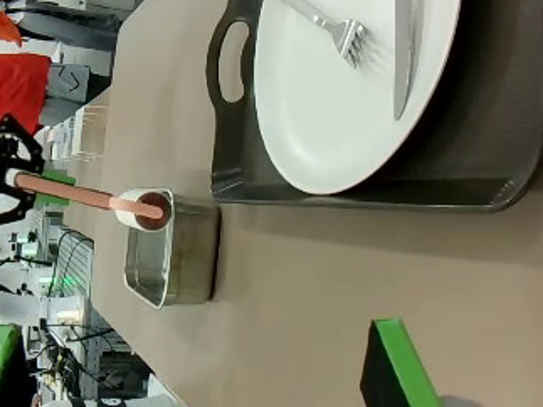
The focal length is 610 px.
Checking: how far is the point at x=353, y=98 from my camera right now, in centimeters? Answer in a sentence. The estimated depth of the point at x=353, y=98 from the camera is 41.8 cm.
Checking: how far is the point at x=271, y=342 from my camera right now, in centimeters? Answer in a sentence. The estimated depth of the point at x=271, y=342 from the camera is 51.8 cm.
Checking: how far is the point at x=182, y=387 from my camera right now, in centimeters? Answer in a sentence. The estimated depth of the point at x=182, y=387 from the camera is 69.4 cm.
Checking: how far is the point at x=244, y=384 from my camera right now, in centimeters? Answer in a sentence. The estimated depth of the point at x=244, y=384 from the camera is 55.2 cm.
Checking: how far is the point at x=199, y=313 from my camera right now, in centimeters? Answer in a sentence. The estimated depth of the point at x=199, y=313 from the camera is 66.9 cm.
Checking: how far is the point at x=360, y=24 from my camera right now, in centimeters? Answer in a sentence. The estimated depth of the point at x=360, y=24 from the camera is 41.5 cm.
